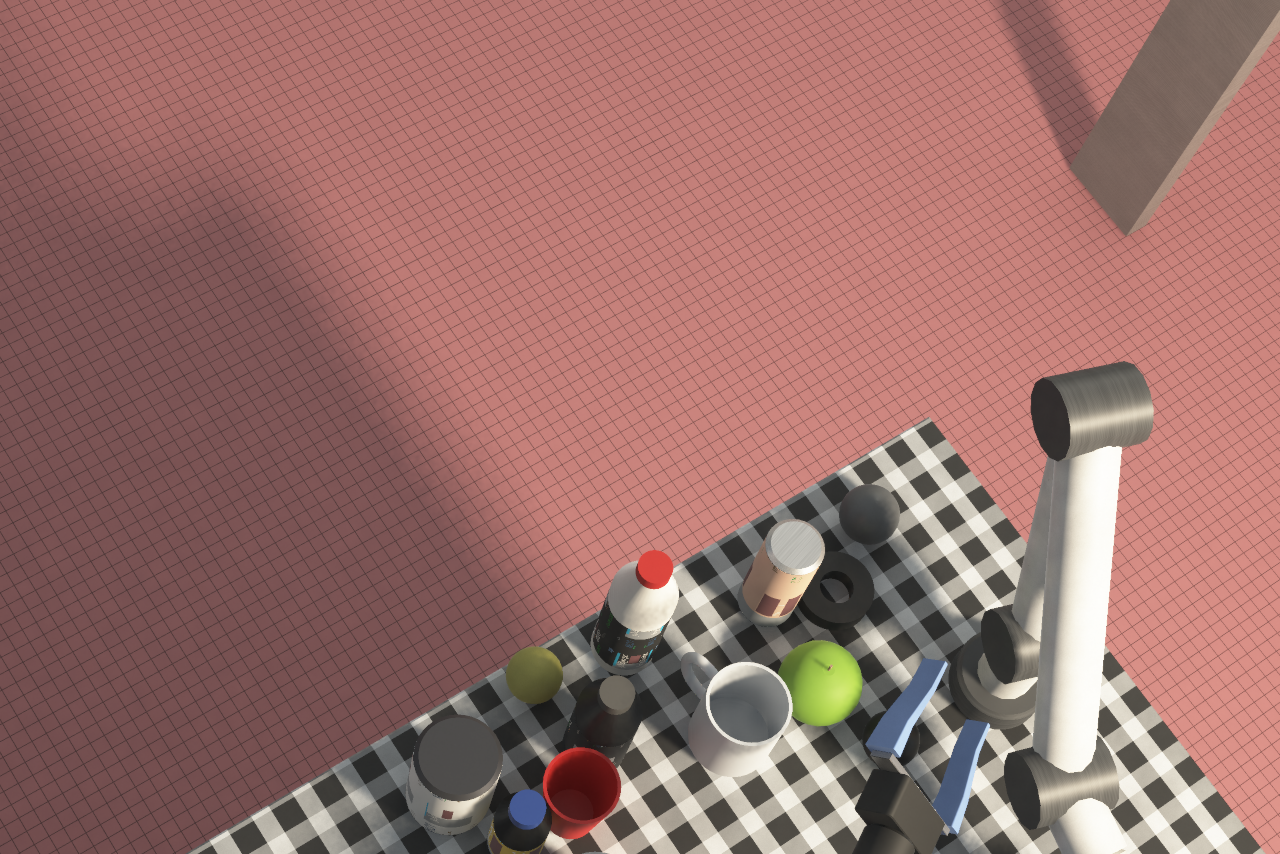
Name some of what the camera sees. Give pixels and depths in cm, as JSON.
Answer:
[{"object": "bottle", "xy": [605, 718], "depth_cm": 184.8}]

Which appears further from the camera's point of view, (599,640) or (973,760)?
(599,640)

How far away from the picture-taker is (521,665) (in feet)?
6.347

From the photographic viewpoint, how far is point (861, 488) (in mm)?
2061

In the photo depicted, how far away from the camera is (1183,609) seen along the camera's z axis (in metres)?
3.124

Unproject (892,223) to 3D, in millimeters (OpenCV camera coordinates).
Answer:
(379, -306, 3334)

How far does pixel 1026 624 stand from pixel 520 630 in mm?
1172

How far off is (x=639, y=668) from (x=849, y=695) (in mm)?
189

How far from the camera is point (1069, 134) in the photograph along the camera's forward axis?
11.349ft

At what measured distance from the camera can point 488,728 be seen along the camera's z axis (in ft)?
6.038

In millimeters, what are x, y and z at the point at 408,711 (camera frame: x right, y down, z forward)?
(-301, 370, 2882)

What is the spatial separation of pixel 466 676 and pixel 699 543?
0.378m

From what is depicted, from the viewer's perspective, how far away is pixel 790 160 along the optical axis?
11.010 ft

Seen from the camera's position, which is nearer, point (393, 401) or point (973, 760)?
point (973, 760)

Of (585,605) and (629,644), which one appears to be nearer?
(629,644)

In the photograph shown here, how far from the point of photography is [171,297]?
3092mm

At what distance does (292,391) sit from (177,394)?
15.5 centimetres

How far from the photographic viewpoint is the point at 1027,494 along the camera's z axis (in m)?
3.166
